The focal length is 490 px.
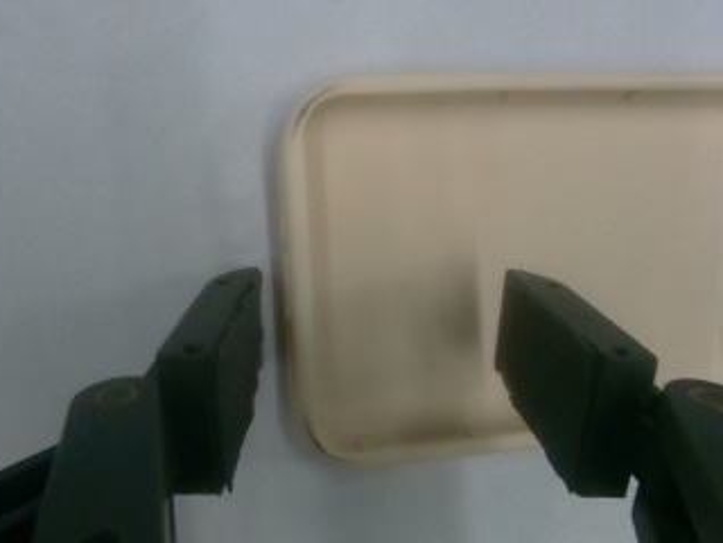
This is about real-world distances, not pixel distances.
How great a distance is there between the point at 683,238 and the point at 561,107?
0.046 m

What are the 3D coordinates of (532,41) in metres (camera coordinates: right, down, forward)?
(0.038, -0.052, 0.113)

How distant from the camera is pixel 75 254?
99 mm

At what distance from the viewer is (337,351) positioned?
0.113 metres

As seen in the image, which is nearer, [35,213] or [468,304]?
[35,213]

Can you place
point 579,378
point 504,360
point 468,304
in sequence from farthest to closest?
point 468,304
point 504,360
point 579,378

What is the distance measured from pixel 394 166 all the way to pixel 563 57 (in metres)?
0.047

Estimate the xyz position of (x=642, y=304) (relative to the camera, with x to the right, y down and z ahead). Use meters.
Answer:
(0.070, 0.008, 0.126)

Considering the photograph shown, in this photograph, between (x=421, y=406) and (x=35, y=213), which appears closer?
(x=35, y=213)

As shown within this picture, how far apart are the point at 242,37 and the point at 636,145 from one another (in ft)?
0.310

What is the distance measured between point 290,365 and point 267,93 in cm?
6.0

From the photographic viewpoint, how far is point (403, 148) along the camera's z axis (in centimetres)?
11.0

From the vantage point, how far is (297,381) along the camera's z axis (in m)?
0.111

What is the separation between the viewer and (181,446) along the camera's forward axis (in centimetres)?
6.5

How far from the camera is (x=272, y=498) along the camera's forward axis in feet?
0.371

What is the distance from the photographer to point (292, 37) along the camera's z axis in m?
0.103

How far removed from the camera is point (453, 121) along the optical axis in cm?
11.1

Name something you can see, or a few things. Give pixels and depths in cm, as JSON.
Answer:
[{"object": "beige phone case", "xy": [491, 213], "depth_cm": 11.5}]
